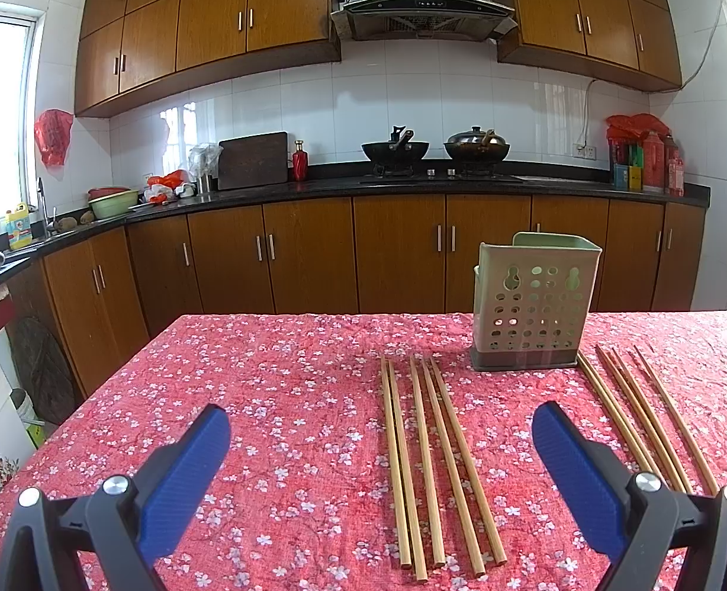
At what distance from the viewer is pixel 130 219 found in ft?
4.909

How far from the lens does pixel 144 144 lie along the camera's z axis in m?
1.919

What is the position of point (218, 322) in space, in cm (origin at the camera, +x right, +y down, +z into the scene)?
(-22.8, 4.1, 54.2)

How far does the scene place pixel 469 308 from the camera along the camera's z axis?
1569 millimetres

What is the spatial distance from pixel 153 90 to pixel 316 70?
3.143 ft

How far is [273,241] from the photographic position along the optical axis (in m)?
1.507

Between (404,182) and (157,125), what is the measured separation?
167.0 centimetres

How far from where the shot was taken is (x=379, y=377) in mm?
388

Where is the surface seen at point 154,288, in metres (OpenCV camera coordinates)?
(-1.051, -0.044, 1.614)

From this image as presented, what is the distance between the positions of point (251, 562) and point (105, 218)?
2.179 m

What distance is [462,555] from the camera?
0.179 meters

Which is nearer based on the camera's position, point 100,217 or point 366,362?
point 366,362

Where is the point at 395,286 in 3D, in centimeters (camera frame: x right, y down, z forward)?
(13.7, -3.9, 155.0)

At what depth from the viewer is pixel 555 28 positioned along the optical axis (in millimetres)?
1253

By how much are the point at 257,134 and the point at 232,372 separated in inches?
72.72

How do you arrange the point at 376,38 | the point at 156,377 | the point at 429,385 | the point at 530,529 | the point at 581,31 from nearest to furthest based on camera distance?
the point at 530,529 < the point at 429,385 < the point at 156,377 < the point at 581,31 < the point at 376,38

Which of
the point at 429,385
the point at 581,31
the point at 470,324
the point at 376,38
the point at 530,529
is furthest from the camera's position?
the point at 376,38

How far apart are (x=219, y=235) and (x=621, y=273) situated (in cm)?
190.3

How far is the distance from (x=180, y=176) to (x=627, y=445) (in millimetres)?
2312

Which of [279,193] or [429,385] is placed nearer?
[429,385]

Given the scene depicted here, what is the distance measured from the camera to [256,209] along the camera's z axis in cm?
146.1

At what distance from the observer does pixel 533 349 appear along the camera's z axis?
36.7cm
